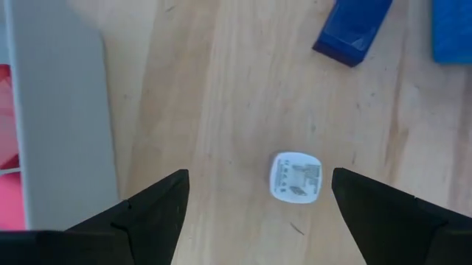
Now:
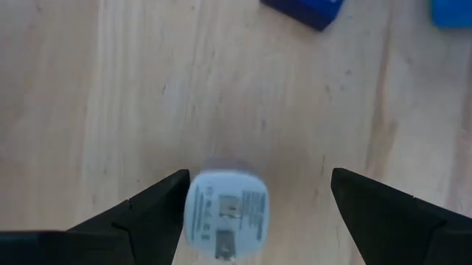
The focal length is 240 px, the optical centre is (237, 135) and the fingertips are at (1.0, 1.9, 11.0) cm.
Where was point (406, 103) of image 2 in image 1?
[416, 116]
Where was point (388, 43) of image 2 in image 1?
[401, 74]
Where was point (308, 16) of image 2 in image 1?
[344, 58]
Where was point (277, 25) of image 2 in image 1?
[323, 64]
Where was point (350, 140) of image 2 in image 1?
[373, 142]
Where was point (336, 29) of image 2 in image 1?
[364, 66]
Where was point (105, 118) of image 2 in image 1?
[211, 123]
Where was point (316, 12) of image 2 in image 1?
[349, 55]
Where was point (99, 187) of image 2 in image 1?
[205, 166]
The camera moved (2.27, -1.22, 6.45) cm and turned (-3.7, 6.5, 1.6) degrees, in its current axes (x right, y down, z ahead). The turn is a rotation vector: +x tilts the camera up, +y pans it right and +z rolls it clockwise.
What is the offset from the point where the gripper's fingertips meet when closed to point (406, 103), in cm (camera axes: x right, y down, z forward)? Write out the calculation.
Same point in image 1: (416, 116)
Lens distortion: small
Corrected for the turn = (416, 116) rotated by (3.7, -6.5, -1.6) degrees = (377, 98)
Parallax in x = 377 - 406 = -29 px
Pixels from centre = 377 - 237 = 140 px
Depth = (focal length * move right - pixels from centre * move ahead) / parallax = (240 * 2.27 - 140 * 6.45) / (-29) = (544.8 - 903) / (-29) = -358.2 / (-29) = 12.4 cm
Right of the camera ≈ 8.9 cm
Down from the camera ≈ -1.7 cm
Offset = (right, down, depth) - fingertips = (8.9, -1.7, 12.4) - (1.0, 1.9, 11.0) = (7.9, -3.6, 1.4) cm
Between the fingers? no
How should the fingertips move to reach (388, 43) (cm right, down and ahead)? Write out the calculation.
Same point in image 1: (401, 74)
Lens distortion: small
Corrected for the turn = (401, 74) rotated by (3.7, -6.5, -1.6) degrees = (364, 58)
Parallax in x = 364 - 388 = -24 px
Pixels from centre = 364 - 237 = 127 px
Depth = (focal length * move right - pixels from centre * move ahead) / parallax = (240 * 2.27 - 127 * 6.45) / (-24) = (544.8 - 819.15) / (-24) = -274.35 / (-24) = 11.4 cm
Right of the camera = (x - centre x) * depth / focal length = (388 - 237) * 11.4 / 240 = 7.2 cm
Down from the camera = (y - centre y) * depth / focal length = (43 - 135) * 11.4 / 240 = -4.4 cm
Offset = (right, down, depth) - fingertips = (7.2, -4.4, 11.4) - (1.0, 1.9, 11.0) = (6.2, -6.3, 0.4) cm
Between the fingers? no
